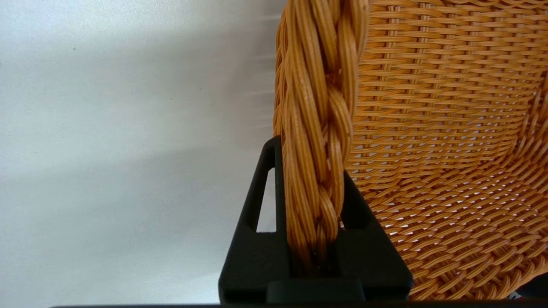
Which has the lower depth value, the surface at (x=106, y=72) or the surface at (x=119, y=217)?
the surface at (x=106, y=72)
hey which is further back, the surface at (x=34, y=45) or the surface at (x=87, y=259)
the surface at (x=87, y=259)
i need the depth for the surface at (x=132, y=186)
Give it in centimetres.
around 16.6 cm
